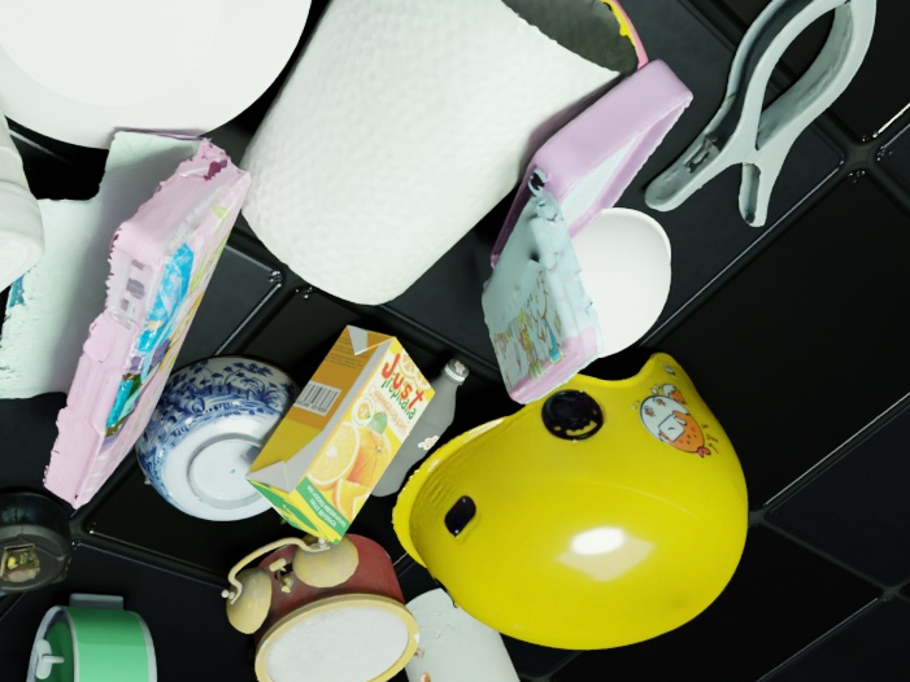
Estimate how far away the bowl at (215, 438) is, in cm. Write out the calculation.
Opposite edges: (215, 357), (215, 521)
Real span parallel to the image plane ~ 10.1 cm
Span in pixels = 521 - 357 = 164 px
Focal length ~ 1190 px
Distance from the camera = focal length * real span / span in pixels = 1190 * 10.1 / 164 = 73.3 cm
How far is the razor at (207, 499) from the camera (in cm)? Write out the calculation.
Opposite edges: (147, 480), (270, 506)
Real span parallel to the image plane ~ 8.3 cm
Span in pixels = sqrt((270 - 147)**2 + (506 - 480)**2) = 126 px
Distance from the camera = focal length * real span / span in pixels = 1190 * 8.3 / 126 = 78.4 cm
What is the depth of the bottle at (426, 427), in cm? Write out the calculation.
Opposite edges: (461, 362), (387, 496)
Real span parallel to the image plane ~ 10.1 cm
Span in pixels = sqrt((461 - 387)**2 + (496 - 362)**2) = 153 px
Distance from the camera = focal length * real span / span in pixels = 1190 * 10.1 / 153 = 78.6 cm
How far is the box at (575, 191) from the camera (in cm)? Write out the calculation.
Opposite edges: (642, 65), (520, 404)
Real span parallel to the image plane ~ 17.9 cm
Span in pixels = sqrt((642 - 520)**2 + (404 - 65)**2) = 360 px
Distance from the camera = focal length * real span / span in pixels = 1190 * 17.9 / 360 = 59.2 cm
